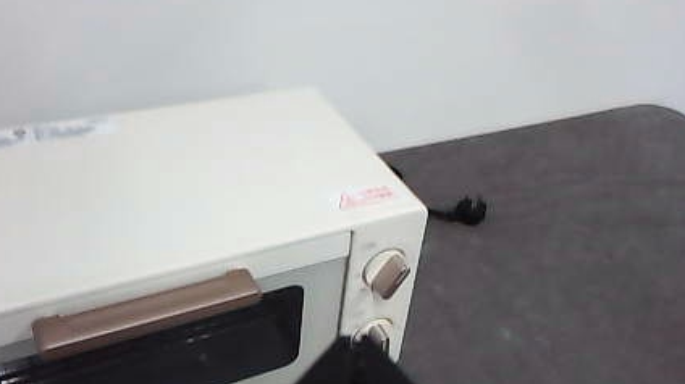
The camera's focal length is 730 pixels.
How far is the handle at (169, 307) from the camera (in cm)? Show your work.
Actual span ≈ 13.3 cm
Edges: (36, 341), (257, 286)
Apparent span = √((257 - 36)² + (341 - 286)²) = 228 px
Distance from the camera = focal length × actual span / apparent span = 730 × 13.3 / 228 = 42.6 cm
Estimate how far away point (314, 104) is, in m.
0.645
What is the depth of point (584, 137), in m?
1.066
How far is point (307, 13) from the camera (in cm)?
82.0
